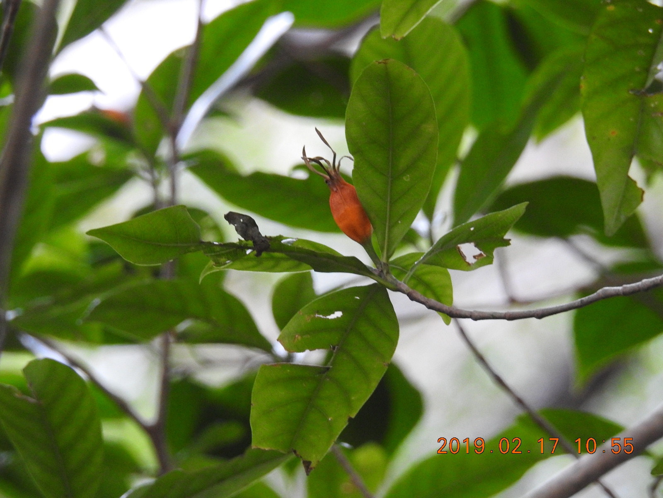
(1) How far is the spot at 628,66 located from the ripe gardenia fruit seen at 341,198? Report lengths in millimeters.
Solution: 124 millimeters
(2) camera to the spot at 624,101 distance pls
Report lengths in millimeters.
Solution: 307 millimeters
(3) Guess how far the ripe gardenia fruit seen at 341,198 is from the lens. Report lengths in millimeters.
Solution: 278 millimeters
